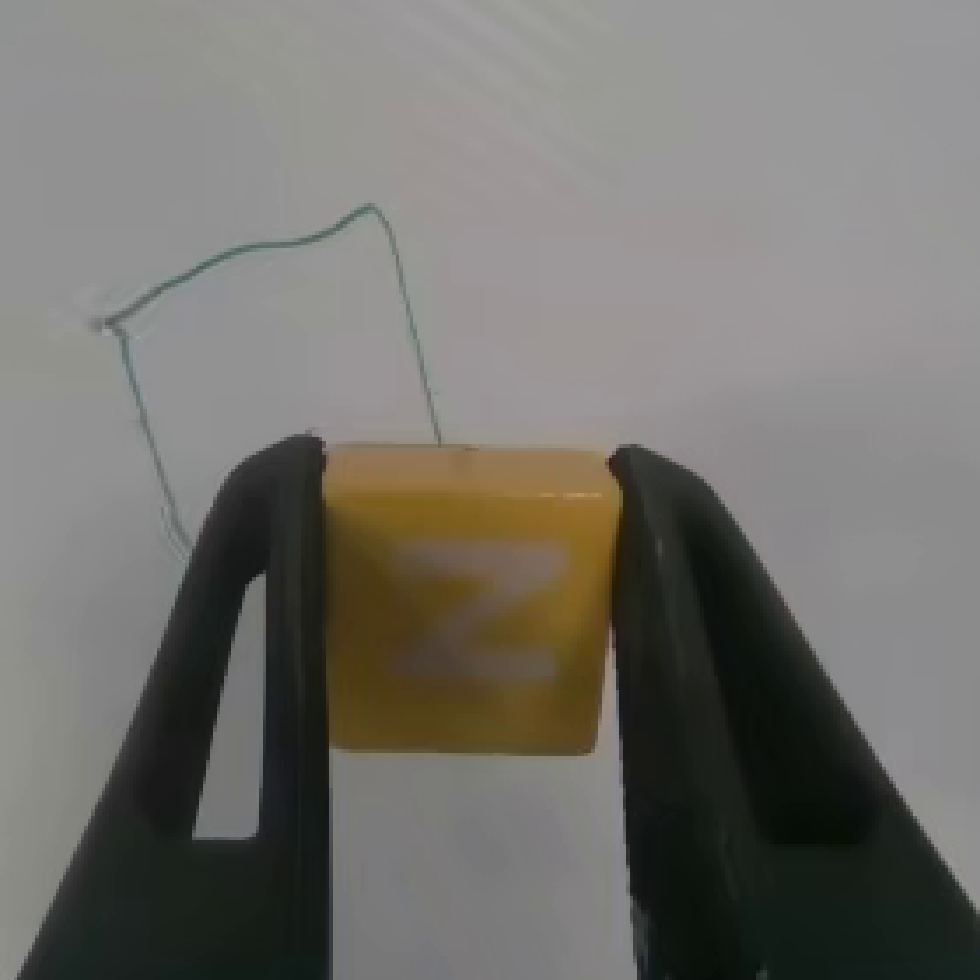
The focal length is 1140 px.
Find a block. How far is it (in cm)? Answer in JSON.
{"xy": [470, 526], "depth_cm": 11.2}
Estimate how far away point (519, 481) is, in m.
0.113
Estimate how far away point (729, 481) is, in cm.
20.7
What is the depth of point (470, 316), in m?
0.191
